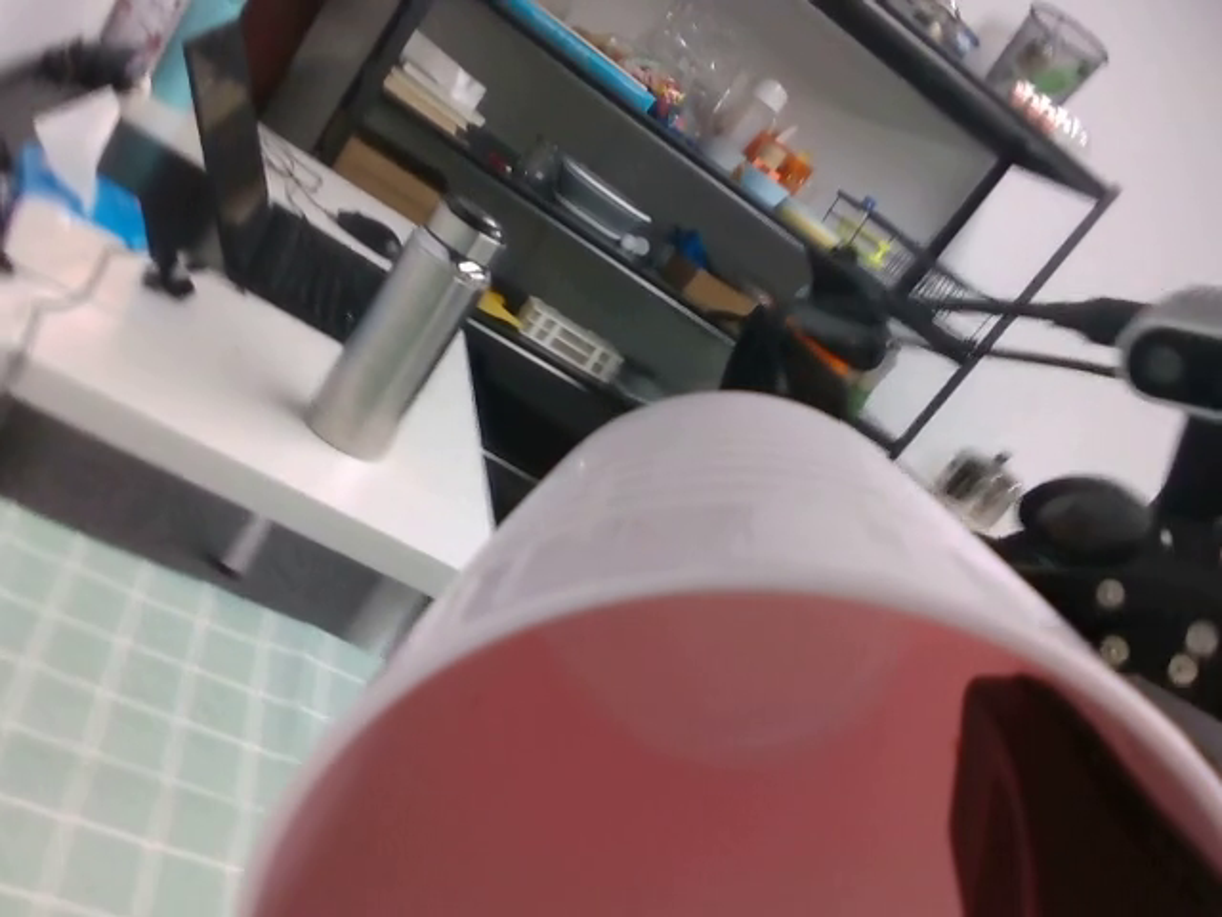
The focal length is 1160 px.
Input: I'm wondering whether the steel flask at <405, 339> is less wide than 0.06 metres. True or false?
Output: False.
Input: what is distance of the steel flask at <405, 339> to the camera
I need it in m. Reply in plain English.
Output: It's roughly 1.005 metres from the lens.
Input: how long is the steel flask at <405, 339> actually, not in the image
I need it in m. Reply in plain English.
Output: 0.252 metres.
